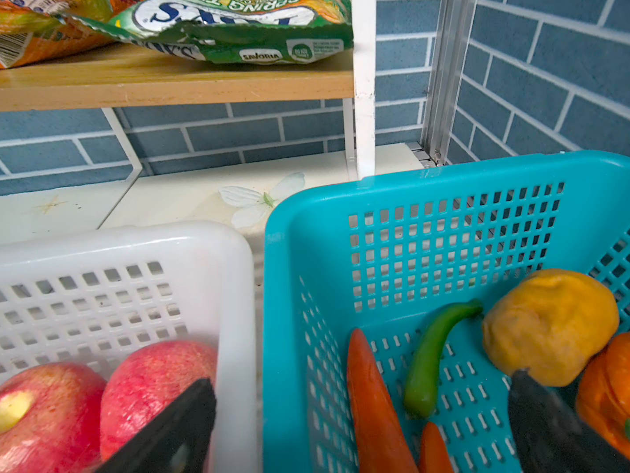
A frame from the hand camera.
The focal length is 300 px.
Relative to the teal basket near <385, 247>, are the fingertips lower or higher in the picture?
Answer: lower
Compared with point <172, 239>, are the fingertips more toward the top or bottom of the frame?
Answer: bottom
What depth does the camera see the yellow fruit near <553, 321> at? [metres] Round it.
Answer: 0.18 m
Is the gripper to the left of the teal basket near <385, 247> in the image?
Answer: yep
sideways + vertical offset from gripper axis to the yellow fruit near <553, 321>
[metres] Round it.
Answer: 0.12 m right; 0.04 m down
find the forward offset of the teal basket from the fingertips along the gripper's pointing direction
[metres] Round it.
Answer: 0.12 m
